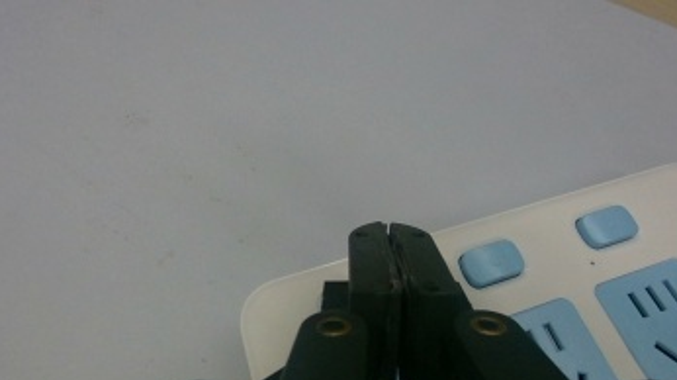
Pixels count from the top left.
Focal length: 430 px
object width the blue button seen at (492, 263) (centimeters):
1.2
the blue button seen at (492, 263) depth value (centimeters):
12.4
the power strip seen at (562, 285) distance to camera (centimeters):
12.4
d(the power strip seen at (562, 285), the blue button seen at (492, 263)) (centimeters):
2.2
